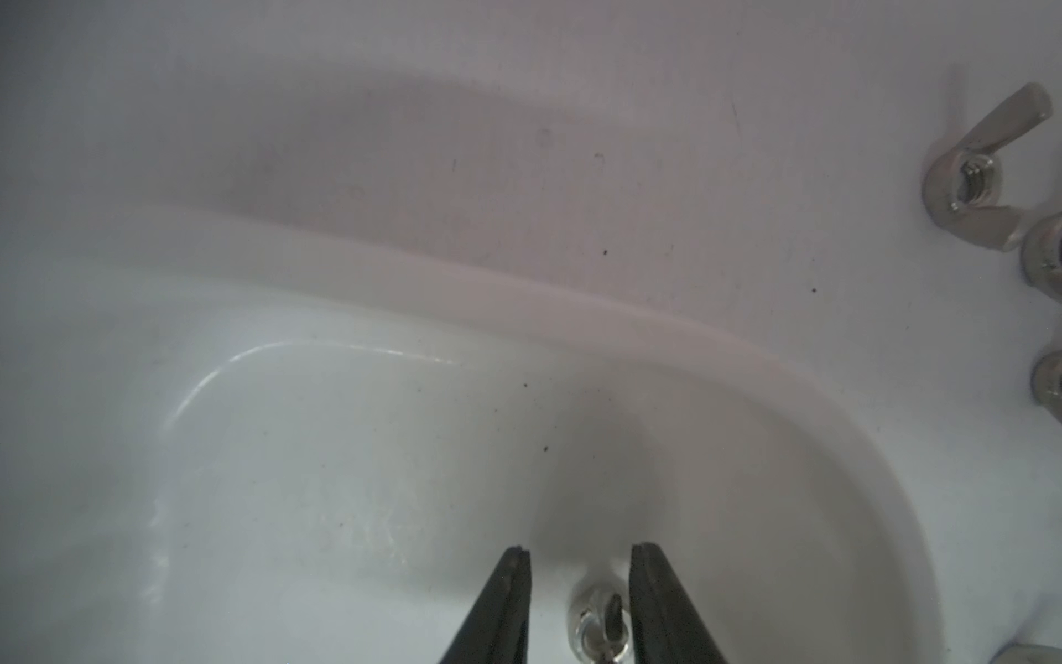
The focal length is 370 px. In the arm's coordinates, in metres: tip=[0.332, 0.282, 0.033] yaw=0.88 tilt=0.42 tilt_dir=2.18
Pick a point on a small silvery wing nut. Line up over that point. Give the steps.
Small silvery wing nut: pixel (597, 628)
Spot straight below the gripper: (559, 540)
Gap right in the image ≈ 0.011 m
Gap up in the image ≈ -0.024 m
Image right, in the arm's axes = (cos(yaw), sin(yaw)) = (cos(0.88), sin(0.88)) = (0.637, 0.771)
Image up, in the arm's axes = (-sin(yaw), cos(yaw)) = (-0.771, 0.637)
Move = gap right · image right + gap up · image up = 0.011 · (0.637, 0.771) + (-0.024) · (-0.771, 0.637) = (0.026, -0.007) m
Target = tip + move = (0.332, 0.282) + (0.026, -0.007) = (0.358, 0.275) m
Length of the move = √(0.026² + (-0.007)²) = 0.027 m
Lined up already (within 0.02 m)? 0.027 ≥ 0.02, so no
